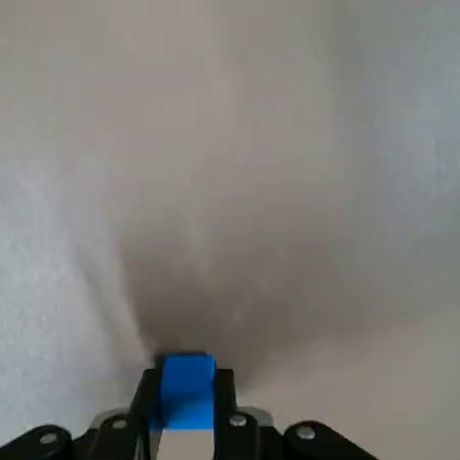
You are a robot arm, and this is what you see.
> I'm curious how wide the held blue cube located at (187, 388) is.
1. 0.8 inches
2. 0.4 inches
1
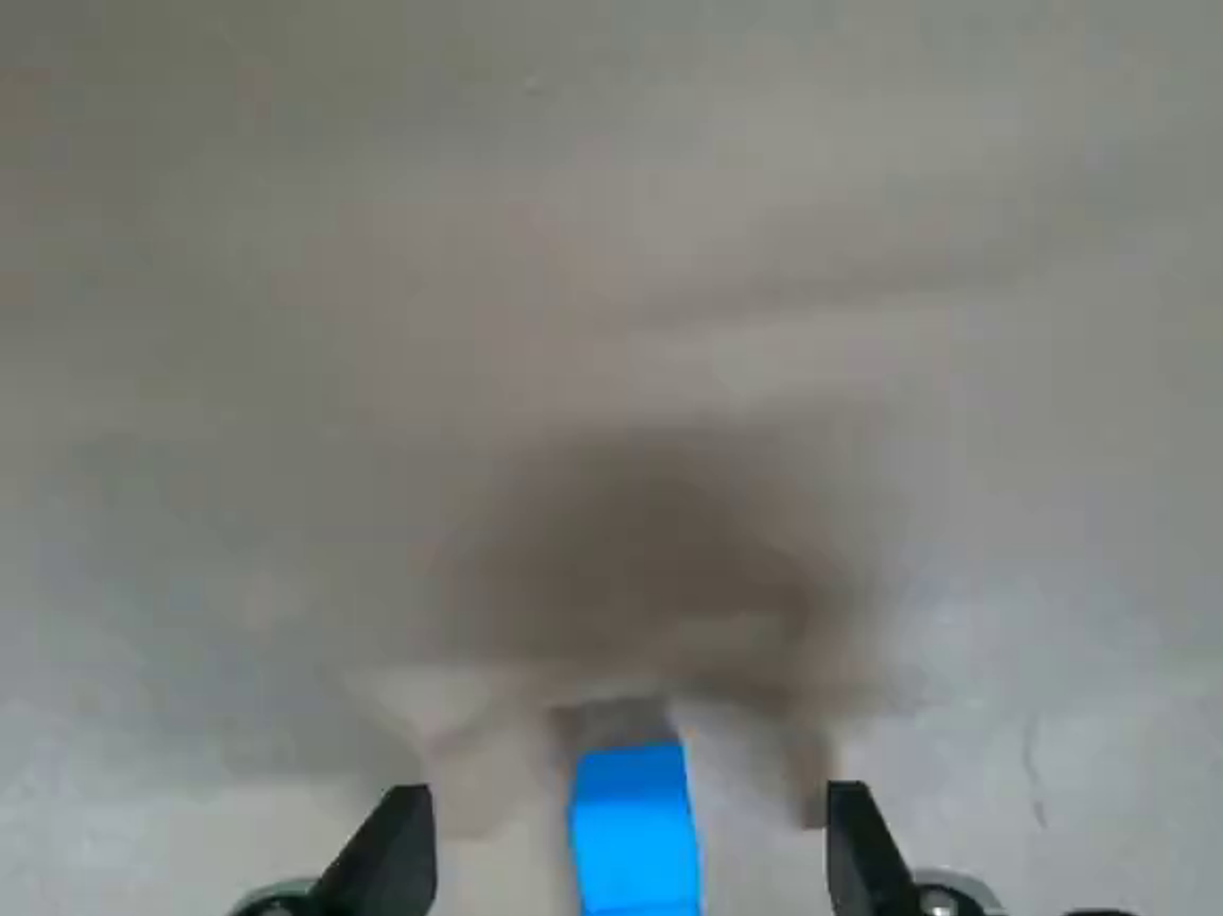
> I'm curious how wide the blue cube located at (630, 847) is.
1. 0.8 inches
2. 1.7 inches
1
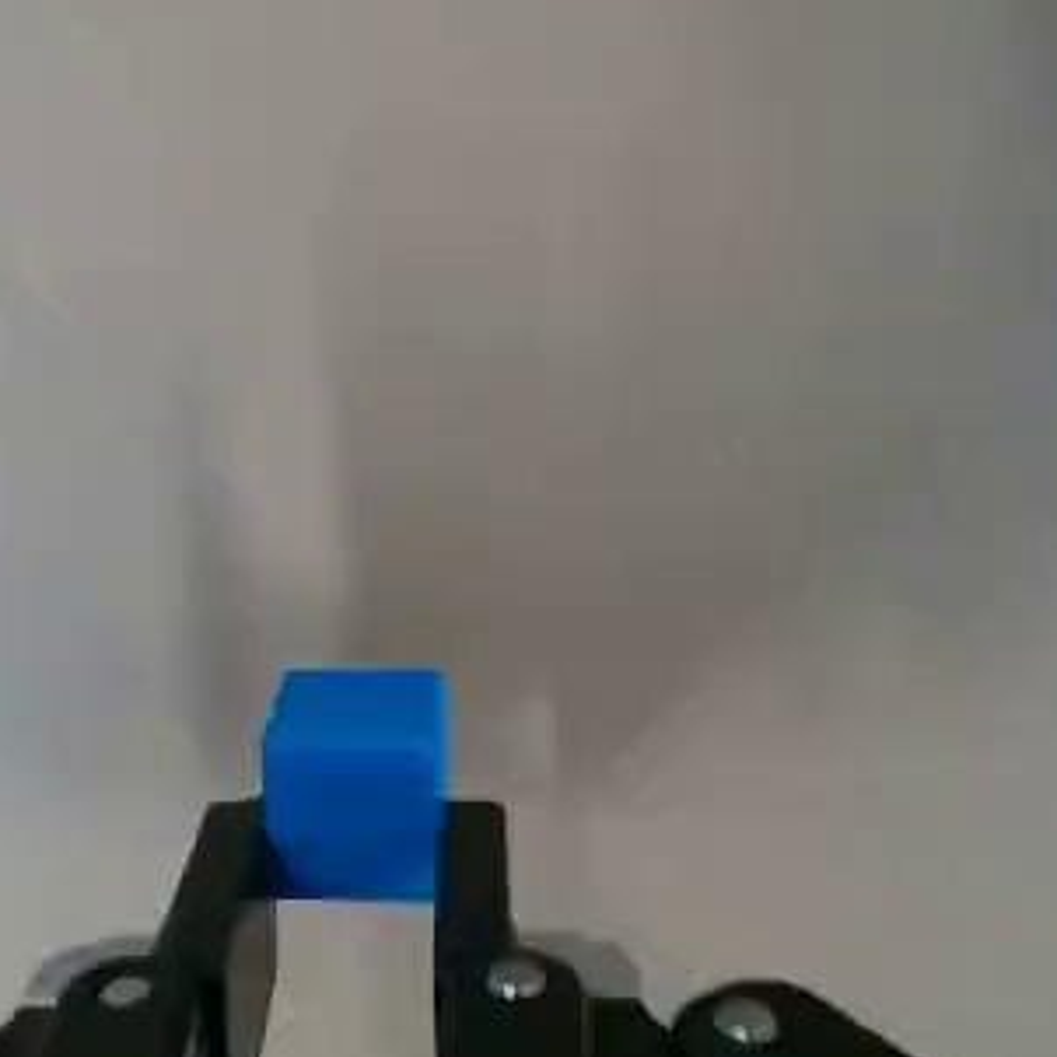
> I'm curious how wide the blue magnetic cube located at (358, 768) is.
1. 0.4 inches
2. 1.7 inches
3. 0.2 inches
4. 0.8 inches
4
